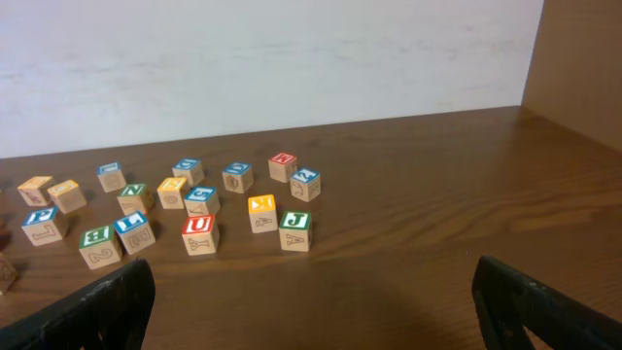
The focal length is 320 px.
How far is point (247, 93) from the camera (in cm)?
57.7
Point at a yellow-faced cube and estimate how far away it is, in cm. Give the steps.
Position in the image: (173, 188)
Edges: (172, 178), (172, 208)
Size in the image = 208 - 178 = 30 px
Real size ≈ 3.9 cm
Distance from the camera = focal length × real size / size in the image = 320 × 3.9 / 30 = 41.6 cm
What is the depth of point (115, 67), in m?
0.525
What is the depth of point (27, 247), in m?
0.367
